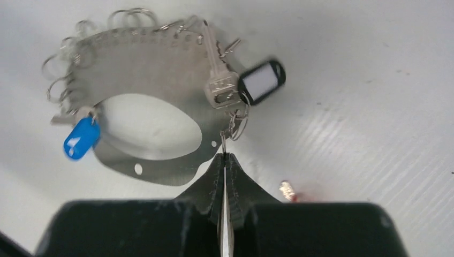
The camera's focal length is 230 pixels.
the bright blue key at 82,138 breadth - 20 millimeters
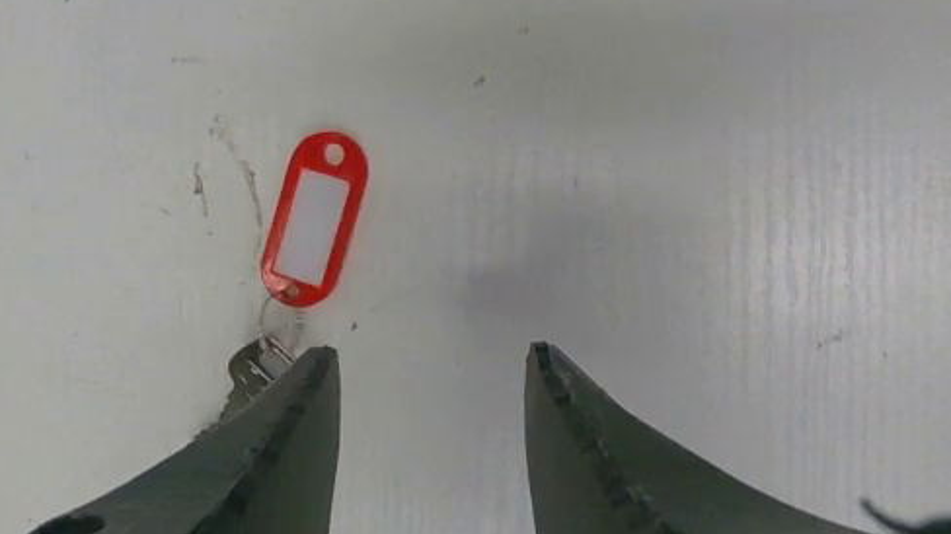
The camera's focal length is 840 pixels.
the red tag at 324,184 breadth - 22 millimeters
